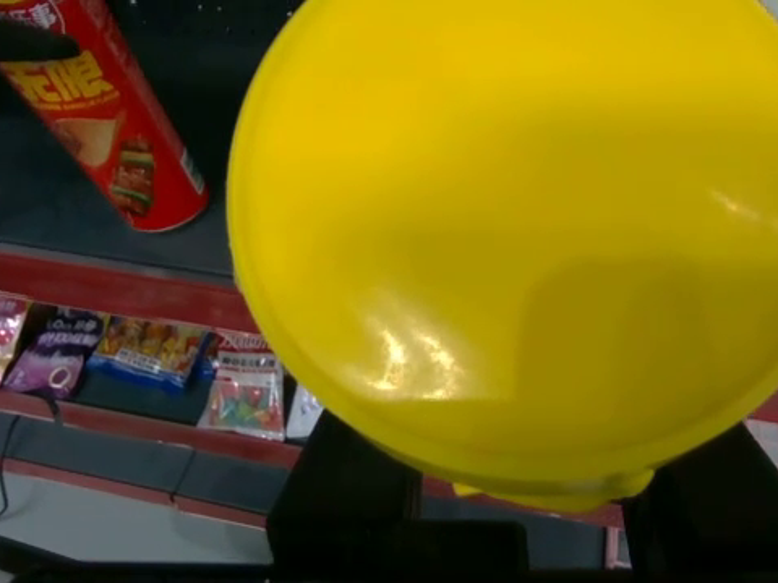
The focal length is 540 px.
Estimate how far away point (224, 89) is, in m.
0.525
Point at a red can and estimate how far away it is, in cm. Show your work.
Pixel: (91, 99)
Edge pixels: (50, 127), (138, 70)
Size in the image = √((138 − 50)² + (127 − 70)²) = 105 px
Real size ≈ 6.4 cm
Distance = focal length × real size ÷ size in the image = 540 × 6.4 ÷ 105 = 32.9 cm
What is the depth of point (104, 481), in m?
1.140
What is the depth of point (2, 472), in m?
1.189
